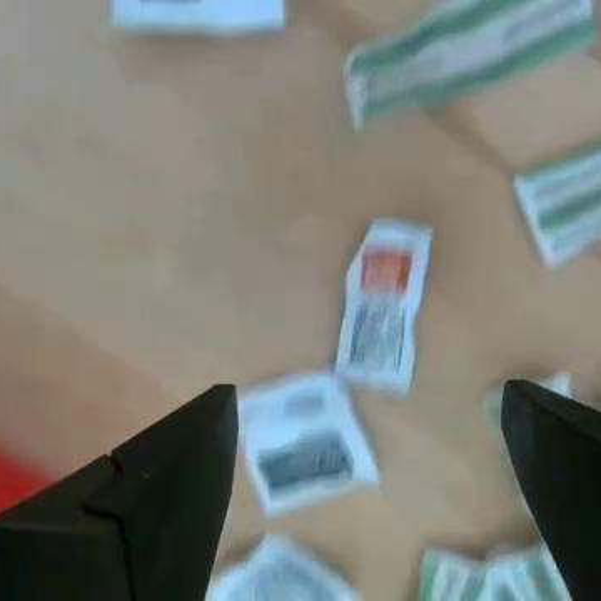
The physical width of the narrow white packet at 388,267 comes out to 1.0in.
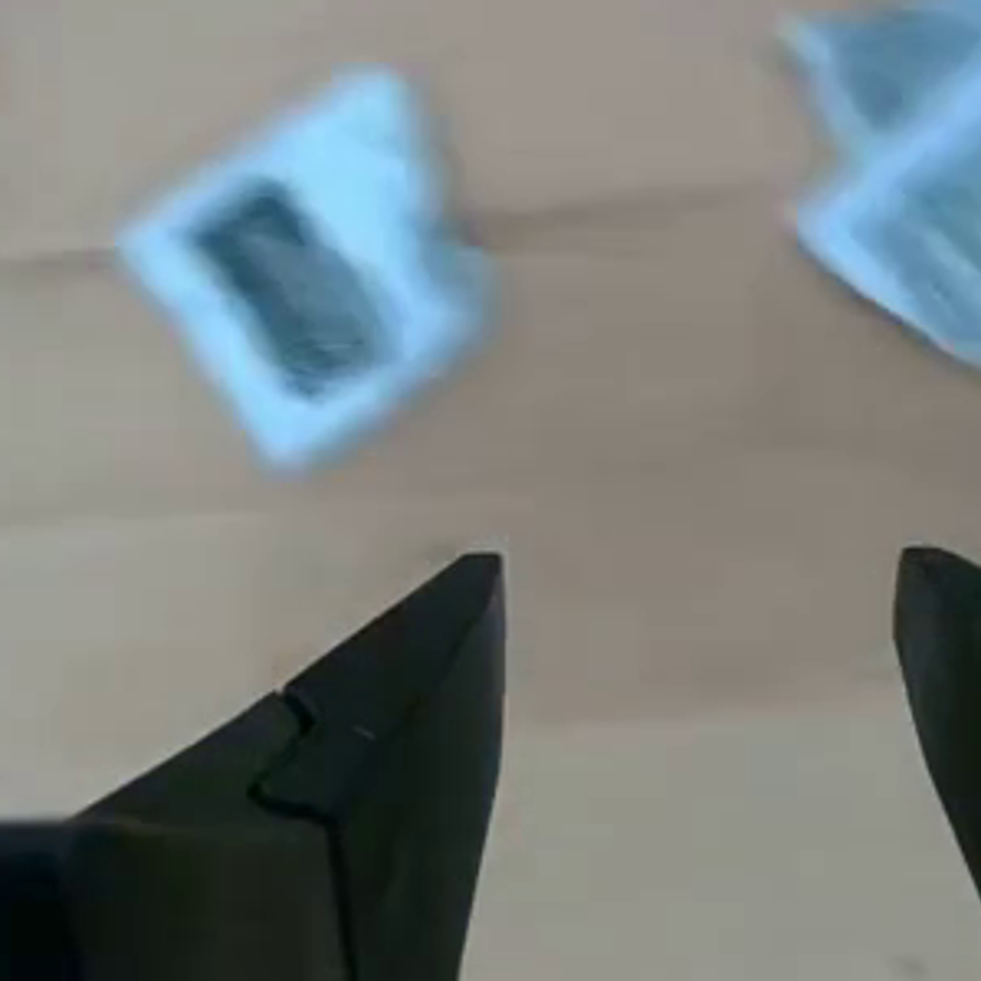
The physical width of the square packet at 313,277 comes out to 2.0in.
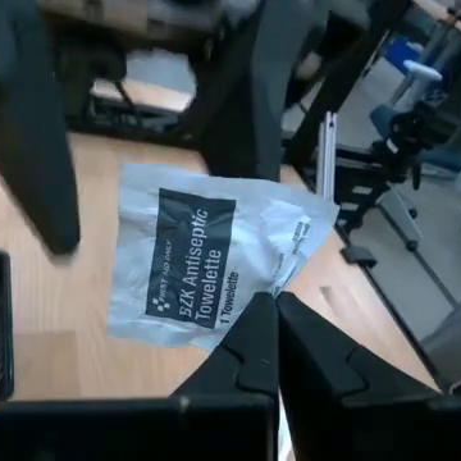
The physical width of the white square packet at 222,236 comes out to 1.9in.
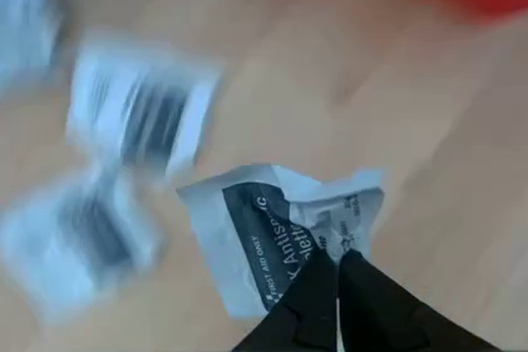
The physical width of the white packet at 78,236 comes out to 2.3in.
